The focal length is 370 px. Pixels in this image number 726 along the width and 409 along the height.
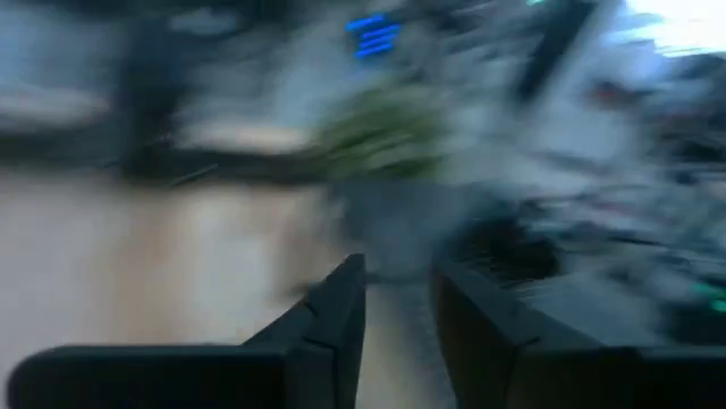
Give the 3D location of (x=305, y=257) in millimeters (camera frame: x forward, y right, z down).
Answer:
(456, -72, 63)

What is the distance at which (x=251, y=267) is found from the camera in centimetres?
41.3

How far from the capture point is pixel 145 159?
1.510 ft

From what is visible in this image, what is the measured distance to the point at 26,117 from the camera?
1.526 feet

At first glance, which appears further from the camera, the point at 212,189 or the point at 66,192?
the point at 212,189

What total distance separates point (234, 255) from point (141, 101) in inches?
8.16

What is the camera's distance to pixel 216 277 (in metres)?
0.386

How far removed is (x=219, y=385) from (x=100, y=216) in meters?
0.449

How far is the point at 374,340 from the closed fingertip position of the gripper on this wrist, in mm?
310

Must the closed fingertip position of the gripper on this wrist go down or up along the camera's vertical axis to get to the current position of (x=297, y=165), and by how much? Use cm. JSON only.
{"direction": "up", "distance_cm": 8.5}

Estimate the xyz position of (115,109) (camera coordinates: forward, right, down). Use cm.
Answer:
(42.5, -28.9, -11.2)

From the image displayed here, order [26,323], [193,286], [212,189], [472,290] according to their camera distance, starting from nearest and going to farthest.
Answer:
[472,290]
[26,323]
[193,286]
[212,189]

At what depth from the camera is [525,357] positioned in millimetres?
56

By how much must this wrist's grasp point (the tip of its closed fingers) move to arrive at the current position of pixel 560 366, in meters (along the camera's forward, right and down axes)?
(-0.062, 0.015, 0.002)

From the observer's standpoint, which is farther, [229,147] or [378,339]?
[229,147]

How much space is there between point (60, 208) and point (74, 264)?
83mm

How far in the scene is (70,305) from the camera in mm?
312

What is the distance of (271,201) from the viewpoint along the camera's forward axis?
51.8 cm

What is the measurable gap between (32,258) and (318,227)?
296 mm

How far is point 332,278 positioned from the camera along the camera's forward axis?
8.7cm

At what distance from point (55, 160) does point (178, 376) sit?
523 millimetres

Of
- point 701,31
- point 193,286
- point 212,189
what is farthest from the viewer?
point 701,31

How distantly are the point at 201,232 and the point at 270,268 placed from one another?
92 mm

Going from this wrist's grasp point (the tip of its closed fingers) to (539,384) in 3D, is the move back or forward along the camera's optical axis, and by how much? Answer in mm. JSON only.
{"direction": "back", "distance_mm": 57}

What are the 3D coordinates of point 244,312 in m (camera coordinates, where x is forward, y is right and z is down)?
(0.364, -0.119, 0.105)

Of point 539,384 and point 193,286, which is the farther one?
point 193,286

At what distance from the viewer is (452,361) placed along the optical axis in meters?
0.087
